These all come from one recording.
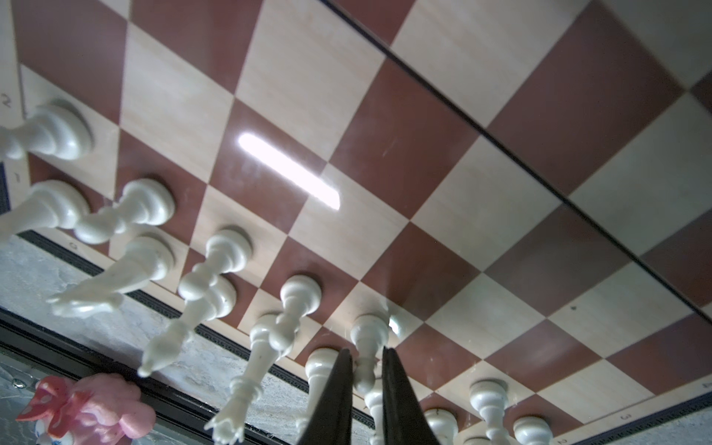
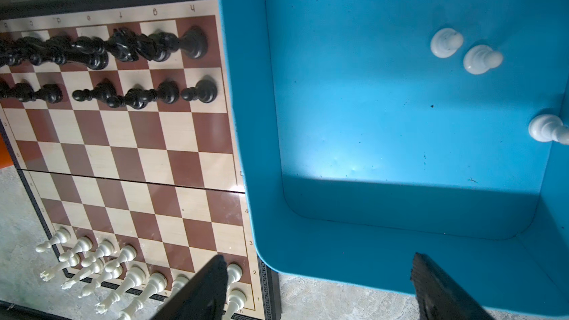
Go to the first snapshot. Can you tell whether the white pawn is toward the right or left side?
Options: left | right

left

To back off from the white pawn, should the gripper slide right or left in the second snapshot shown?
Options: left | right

left

